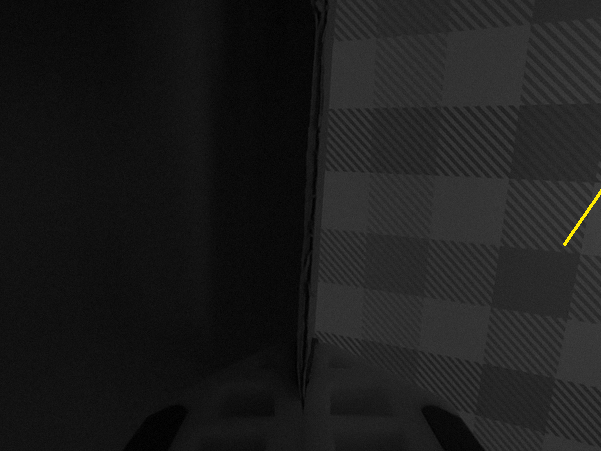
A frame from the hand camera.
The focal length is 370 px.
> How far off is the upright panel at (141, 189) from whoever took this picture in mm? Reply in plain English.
The range from the camera to the upright panel at (141, 189) is 118 mm.
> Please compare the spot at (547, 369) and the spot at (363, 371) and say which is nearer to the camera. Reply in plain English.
The nearer to the camera, of the spot at (547, 369) and the spot at (363, 371), is the spot at (363, 371).
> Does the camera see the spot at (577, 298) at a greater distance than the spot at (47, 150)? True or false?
true
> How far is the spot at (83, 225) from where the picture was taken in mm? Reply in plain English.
Relative to the camera, the spot at (83, 225) sits at a depth of 125 mm.
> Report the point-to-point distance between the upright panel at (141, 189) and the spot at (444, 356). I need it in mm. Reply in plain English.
The upright panel at (141, 189) and the spot at (444, 356) sit about 540 mm from each other.
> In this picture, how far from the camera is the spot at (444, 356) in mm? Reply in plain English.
The photo places the spot at (444, 356) at a depth of 540 mm.
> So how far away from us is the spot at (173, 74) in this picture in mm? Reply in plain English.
The camera is separated from the spot at (173, 74) by 111 mm.
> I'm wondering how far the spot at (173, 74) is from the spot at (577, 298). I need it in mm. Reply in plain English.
The spot at (577, 298) and the spot at (173, 74) sit about 540 mm from each other.
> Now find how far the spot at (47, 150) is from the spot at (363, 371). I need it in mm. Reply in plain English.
The spot at (363, 371) and the spot at (47, 150) sit about 123 mm from each other.
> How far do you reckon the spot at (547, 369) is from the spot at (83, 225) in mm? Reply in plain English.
distance from the spot at (547, 369) to the spot at (83, 225) is roughly 583 mm
